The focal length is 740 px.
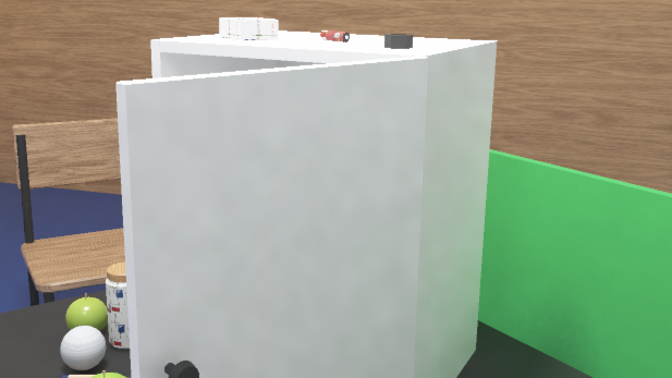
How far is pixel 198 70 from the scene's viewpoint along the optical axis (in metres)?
1.092

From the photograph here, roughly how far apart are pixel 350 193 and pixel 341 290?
107 millimetres

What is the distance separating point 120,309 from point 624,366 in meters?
0.840

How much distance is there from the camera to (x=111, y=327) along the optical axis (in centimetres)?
120.2

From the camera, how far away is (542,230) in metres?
1.360

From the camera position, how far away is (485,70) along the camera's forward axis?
106.7 centimetres

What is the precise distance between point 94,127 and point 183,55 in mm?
1515

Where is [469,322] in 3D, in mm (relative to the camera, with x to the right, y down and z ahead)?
(211, 211, 1178)

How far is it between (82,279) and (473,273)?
1381 millimetres

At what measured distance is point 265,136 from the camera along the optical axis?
680 mm

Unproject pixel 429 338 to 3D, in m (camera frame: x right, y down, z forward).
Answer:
(0.125, 0.199, 0.996)

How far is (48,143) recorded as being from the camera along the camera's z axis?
7.853 feet

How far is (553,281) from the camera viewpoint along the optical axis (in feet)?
4.452

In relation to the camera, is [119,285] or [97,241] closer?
[119,285]

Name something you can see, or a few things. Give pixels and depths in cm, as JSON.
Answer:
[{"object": "ball", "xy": [83, 348], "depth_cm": 111.4}, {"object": "nut", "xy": [399, 40], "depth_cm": 93.1}, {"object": "box", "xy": [248, 28], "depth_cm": 102.9}]

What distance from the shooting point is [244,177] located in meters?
0.672
